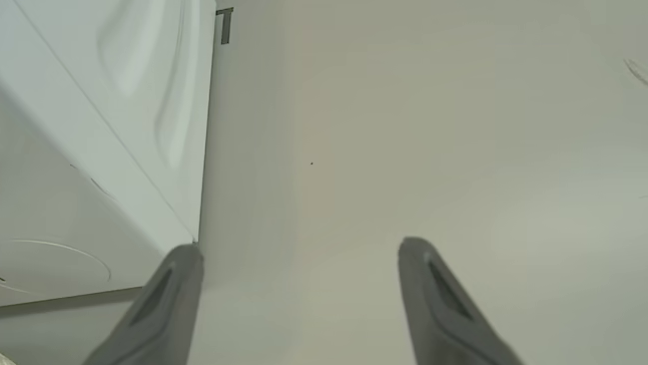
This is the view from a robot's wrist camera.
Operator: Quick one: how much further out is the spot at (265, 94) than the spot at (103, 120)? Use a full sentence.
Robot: Subtracting the depth of the spot at (103, 120) from that of the spot at (265, 94) gives 26.4 cm.
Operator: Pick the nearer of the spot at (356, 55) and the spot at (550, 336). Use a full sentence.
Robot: Weighing the spot at (356, 55) against the spot at (550, 336) for camera distance, the nearer is the spot at (550, 336).
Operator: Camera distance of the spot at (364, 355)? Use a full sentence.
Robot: The photo places the spot at (364, 355) at a depth of 39.6 cm.
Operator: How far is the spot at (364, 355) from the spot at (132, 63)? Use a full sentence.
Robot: The distance separating the spot at (364, 355) and the spot at (132, 63) is roughly 29.4 cm.
